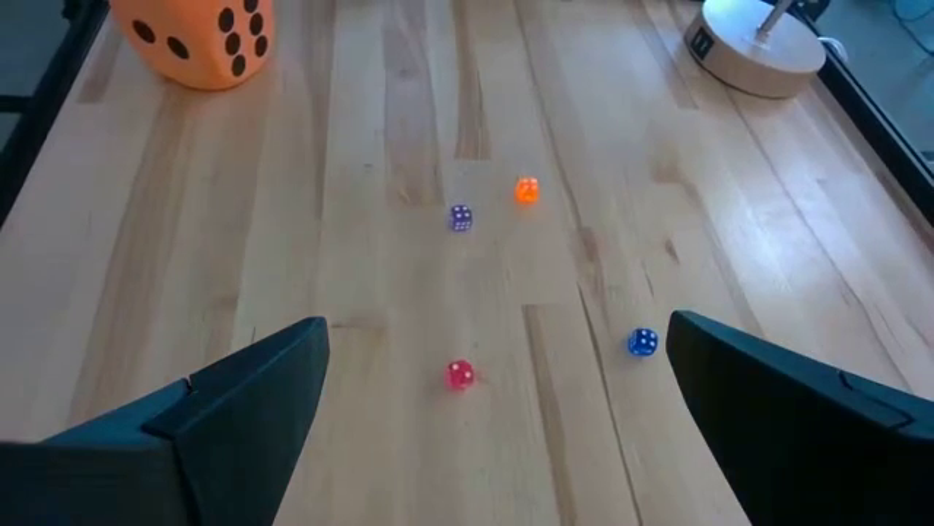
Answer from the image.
- distance from fingertips to the orange die at [202, 38] (inches): 14
